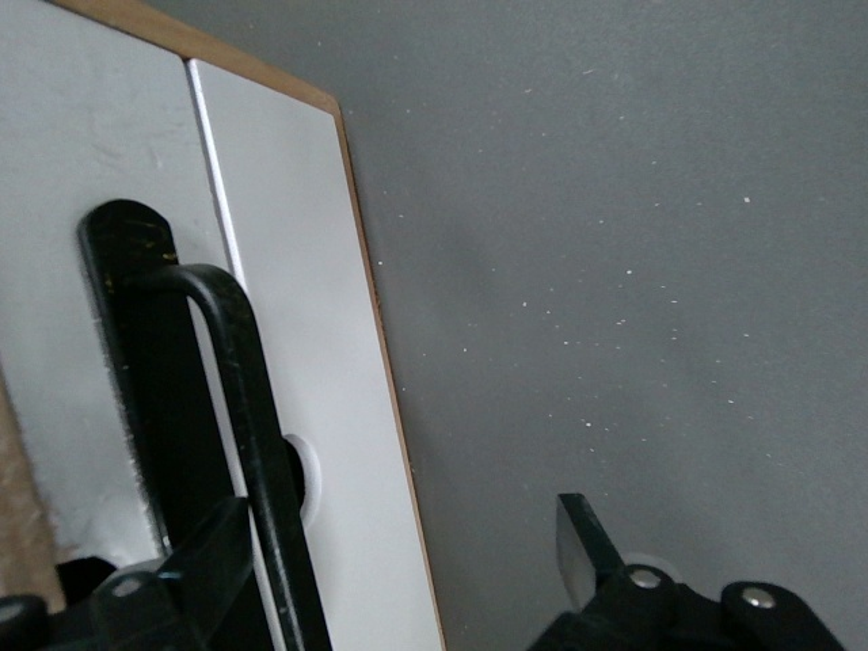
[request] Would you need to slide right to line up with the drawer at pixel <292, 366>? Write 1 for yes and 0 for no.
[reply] 0
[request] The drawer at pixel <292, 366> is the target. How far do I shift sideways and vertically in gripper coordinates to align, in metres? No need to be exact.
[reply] Left 0.05m / up 0.04m.
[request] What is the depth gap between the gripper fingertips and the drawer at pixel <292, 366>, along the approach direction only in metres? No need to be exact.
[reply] 0.04m.
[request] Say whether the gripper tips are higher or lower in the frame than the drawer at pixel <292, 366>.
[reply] Lower.
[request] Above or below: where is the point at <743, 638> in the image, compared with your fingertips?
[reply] Below.
